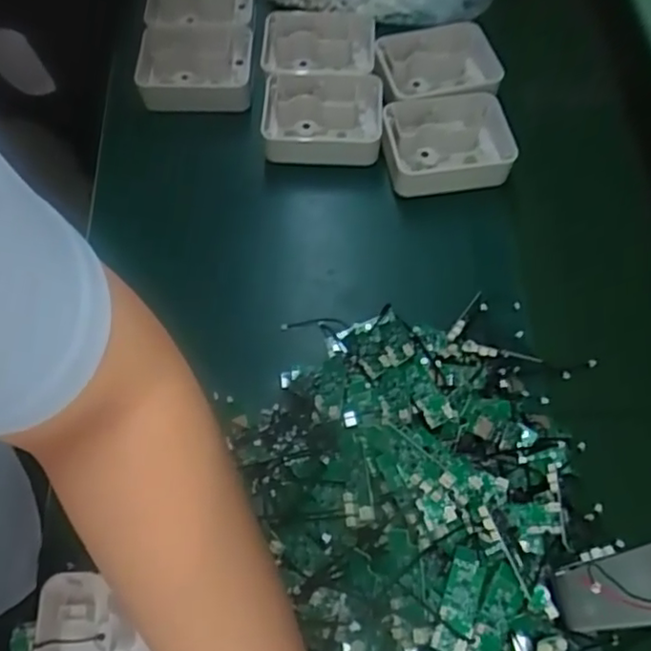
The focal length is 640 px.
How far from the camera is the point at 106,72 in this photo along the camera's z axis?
0.74m

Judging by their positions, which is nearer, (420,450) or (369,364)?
(420,450)

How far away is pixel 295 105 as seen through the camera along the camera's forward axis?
683mm

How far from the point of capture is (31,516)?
0.45 metres

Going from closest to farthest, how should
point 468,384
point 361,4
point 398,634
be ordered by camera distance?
point 398,634, point 468,384, point 361,4

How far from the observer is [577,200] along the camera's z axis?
0.79 m

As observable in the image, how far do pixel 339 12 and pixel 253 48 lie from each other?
109 millimetres

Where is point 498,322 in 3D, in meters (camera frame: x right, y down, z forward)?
(0.160, -0.003, 0.596)

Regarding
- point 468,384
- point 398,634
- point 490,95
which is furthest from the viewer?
point 490,95

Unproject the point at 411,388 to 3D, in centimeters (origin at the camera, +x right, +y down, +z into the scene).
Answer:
(7.1, 5.2, 52.7)

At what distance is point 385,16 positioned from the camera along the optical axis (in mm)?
747

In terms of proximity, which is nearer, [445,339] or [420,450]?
[420,450]

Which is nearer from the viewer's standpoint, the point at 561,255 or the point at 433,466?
the point at 433,466

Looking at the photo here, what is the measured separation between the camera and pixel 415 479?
1.481 ft

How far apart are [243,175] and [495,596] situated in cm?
60.9

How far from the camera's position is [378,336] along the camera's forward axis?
1.941 feet

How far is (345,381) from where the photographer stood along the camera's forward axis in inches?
21.39

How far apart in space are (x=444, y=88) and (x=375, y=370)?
347mm

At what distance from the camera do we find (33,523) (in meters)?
0.45

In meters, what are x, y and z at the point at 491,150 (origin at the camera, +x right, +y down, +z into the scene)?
(0.172, -0.182, 0.669)

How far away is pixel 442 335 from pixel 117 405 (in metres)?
0.34

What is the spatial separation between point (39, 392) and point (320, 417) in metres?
0.30

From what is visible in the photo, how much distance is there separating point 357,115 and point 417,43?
110mm
